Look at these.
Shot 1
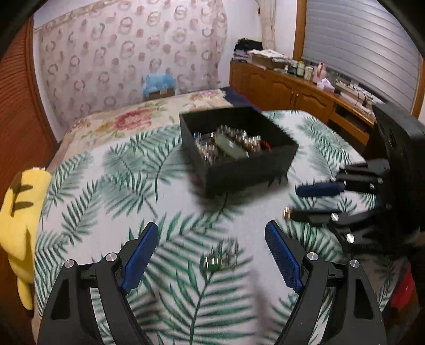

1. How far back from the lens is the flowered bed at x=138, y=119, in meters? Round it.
0.96
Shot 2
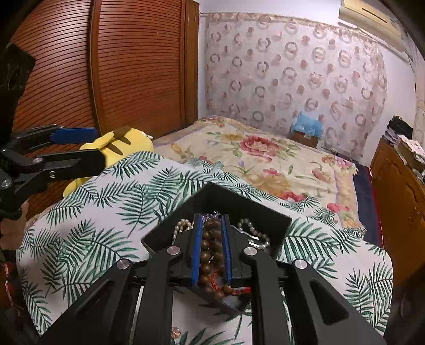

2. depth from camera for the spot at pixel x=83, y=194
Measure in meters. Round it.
0.29
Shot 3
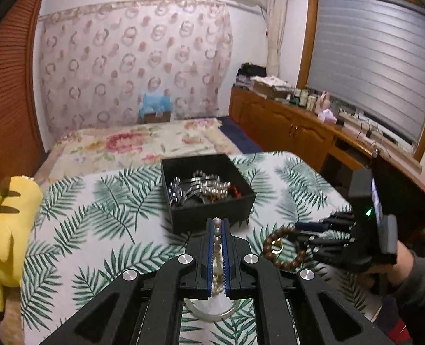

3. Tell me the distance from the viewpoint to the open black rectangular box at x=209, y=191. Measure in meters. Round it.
0.32
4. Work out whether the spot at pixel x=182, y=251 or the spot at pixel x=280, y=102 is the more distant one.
spot at pixel x=280, y=102
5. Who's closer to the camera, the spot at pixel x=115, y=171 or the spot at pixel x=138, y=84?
spot at pixel x=115, y=171
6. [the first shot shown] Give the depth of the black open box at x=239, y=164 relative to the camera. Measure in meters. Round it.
0.17
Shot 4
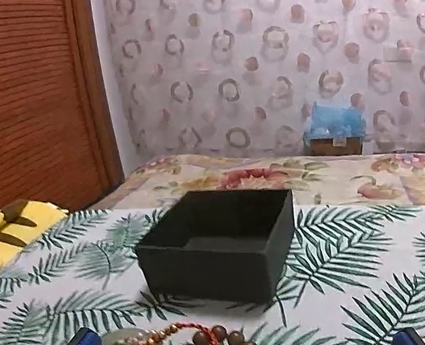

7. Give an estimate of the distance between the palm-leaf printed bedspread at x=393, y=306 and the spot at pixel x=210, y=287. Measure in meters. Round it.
0.16
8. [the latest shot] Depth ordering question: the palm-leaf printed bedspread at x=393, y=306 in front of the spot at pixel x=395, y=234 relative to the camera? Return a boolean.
True
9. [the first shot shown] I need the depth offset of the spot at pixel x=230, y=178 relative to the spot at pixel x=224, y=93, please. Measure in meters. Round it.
-1.10
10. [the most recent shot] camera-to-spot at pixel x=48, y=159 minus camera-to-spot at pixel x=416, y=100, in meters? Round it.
-0.65
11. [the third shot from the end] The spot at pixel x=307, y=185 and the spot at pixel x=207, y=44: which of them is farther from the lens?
spot at pixel x=207, y=44
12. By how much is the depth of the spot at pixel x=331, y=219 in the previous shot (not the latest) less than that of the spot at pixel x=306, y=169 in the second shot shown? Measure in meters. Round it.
0.64
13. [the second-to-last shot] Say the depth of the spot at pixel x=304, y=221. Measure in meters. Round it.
0.30
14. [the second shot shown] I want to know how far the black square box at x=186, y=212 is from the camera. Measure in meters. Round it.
0.21
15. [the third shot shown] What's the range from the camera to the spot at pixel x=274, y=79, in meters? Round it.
1.75
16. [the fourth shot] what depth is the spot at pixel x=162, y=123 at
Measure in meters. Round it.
2.45
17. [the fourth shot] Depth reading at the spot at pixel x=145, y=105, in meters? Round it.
2.45
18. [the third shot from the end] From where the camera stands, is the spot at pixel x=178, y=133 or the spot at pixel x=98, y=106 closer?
spot at pixel x=98, y=106
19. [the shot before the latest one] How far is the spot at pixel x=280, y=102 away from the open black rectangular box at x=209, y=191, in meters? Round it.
1.60
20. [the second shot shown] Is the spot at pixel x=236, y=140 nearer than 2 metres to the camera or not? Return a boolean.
True
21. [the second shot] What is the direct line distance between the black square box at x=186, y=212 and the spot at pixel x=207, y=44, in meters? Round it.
2.32
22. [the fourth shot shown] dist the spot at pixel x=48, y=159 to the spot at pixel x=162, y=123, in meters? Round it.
1.28
